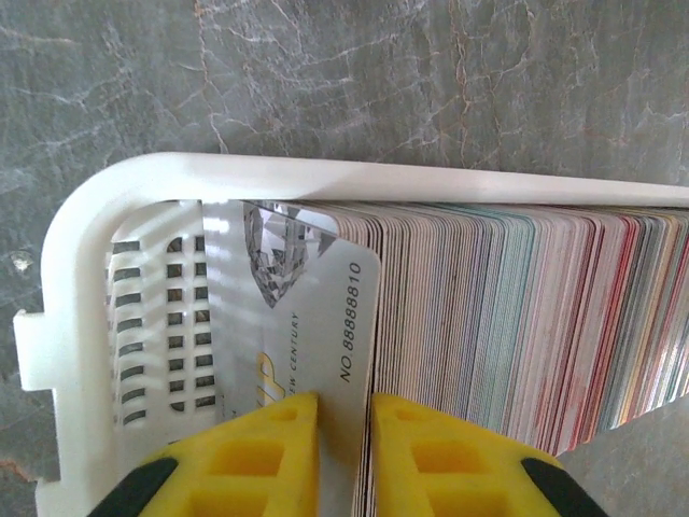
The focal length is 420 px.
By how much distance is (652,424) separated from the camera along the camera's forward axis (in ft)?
1.116

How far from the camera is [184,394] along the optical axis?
0.420ft

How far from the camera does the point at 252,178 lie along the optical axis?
83mm

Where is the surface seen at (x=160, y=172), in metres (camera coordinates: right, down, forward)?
(-0.036, -0.016, 0.079)

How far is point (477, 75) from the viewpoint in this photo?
0.155 meters

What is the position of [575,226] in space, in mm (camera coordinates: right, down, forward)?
(62, -8, 115)

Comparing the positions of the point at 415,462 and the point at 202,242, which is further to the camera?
the point at 202,242

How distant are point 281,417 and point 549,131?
16.7cm

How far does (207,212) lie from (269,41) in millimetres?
51

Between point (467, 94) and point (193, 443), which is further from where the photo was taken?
point (467, 94)

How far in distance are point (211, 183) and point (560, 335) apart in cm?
10.7

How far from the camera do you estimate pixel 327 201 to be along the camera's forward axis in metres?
0.094

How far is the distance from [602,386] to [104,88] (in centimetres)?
17.8

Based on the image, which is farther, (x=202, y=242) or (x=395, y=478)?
(x=202, y=242)

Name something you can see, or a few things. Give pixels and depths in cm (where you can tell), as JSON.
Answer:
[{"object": "credit cards", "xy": [517, 312], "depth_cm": 11.1}, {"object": "silver credit card", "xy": [303, 312], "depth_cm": 8.5}, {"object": "white slotted tray", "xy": [98, 215]}]

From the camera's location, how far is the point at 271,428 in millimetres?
74

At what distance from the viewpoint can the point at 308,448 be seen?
0.068 meters

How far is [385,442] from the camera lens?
6.9 cm
